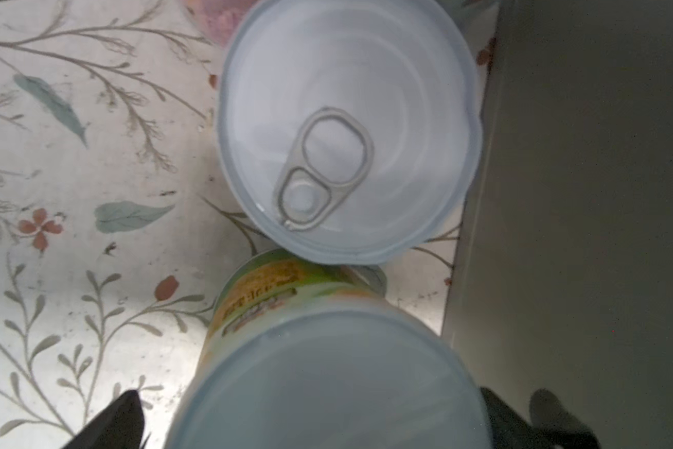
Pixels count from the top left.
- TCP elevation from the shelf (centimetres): 6.5
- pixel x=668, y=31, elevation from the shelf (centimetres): 7.2
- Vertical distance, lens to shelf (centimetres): 15.4
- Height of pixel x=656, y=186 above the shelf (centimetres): 7.6
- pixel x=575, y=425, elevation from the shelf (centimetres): 6.8
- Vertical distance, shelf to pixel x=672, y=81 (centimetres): 7.5
